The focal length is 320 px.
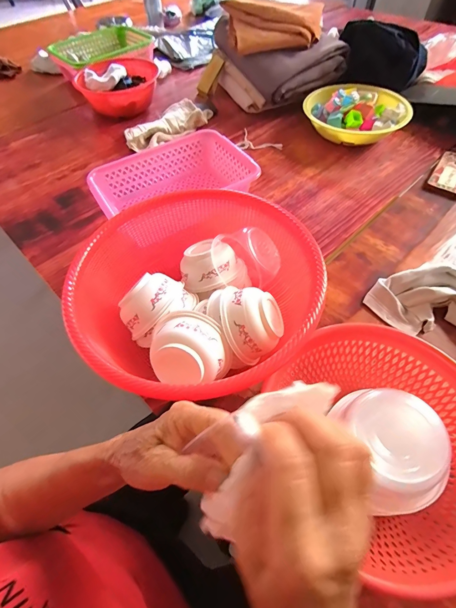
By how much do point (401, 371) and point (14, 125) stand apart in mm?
1166

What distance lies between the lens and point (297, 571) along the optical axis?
0.140 m

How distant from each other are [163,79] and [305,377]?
1.136 meters

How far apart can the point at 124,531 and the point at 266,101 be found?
0.997 metres

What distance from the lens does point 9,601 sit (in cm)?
21.2

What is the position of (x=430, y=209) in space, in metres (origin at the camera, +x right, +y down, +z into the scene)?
(0.426, -0.199, 0.661)

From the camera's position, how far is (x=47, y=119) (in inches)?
37.78

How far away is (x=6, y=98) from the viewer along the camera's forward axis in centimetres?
101.4

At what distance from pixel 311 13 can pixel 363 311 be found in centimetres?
83.7

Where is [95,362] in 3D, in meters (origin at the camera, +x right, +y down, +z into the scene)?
(-0.152, 0.067, 0.362)

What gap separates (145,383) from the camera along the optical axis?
13.37 inches

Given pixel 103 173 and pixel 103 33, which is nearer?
pixel 103 173

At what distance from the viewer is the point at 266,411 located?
0.202 meters

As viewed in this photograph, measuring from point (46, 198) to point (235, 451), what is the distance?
754 millimetres

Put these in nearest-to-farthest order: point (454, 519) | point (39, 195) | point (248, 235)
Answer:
point (454, 519) → point (248, 235) → point (39, 195)

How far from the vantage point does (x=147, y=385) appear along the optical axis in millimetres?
339

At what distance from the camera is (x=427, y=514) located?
0.351m

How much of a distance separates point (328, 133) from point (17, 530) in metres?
0.890

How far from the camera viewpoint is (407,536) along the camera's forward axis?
0.337 metres

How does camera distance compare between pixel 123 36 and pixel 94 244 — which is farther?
pixel 123 36

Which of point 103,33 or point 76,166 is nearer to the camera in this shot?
point 76,166

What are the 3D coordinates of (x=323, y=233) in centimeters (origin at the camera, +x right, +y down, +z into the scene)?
(19.0, -14.1, 62.6)

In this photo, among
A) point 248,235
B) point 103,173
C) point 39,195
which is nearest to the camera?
point 248,235
